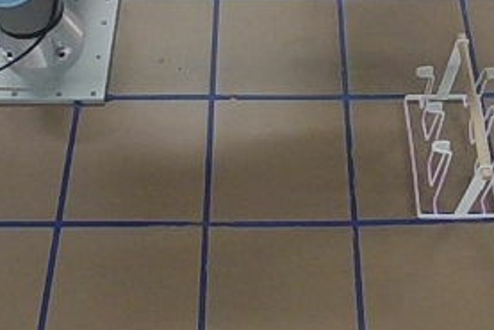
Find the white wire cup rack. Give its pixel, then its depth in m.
(457, 161), 1.114 m
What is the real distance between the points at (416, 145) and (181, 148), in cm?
40.3
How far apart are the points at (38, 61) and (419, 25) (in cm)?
70.8
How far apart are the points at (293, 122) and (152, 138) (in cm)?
24.7
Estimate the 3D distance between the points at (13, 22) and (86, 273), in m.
0.429
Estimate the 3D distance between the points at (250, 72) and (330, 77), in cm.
14.7
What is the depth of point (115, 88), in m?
1.191
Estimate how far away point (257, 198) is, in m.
1.085
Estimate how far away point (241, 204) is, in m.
1.080
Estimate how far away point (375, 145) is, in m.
1.133
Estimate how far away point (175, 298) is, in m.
1.003
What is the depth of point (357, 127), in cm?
114.8
